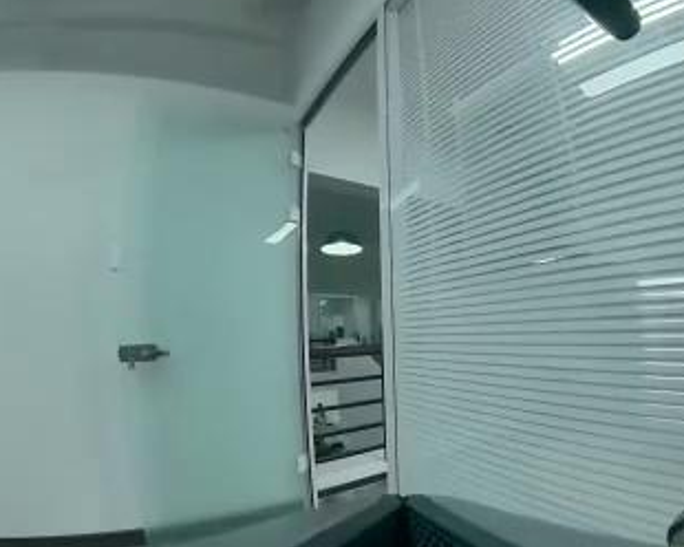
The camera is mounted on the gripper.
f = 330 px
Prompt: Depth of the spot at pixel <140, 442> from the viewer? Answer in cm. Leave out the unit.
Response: 132

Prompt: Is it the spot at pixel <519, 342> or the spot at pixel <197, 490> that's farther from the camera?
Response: spot at pixel <197, 490>

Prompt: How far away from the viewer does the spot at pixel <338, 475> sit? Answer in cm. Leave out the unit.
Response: 188

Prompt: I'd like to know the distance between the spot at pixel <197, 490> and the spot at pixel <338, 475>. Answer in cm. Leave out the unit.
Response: 89

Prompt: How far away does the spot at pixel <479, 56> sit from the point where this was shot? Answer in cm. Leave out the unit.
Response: 74

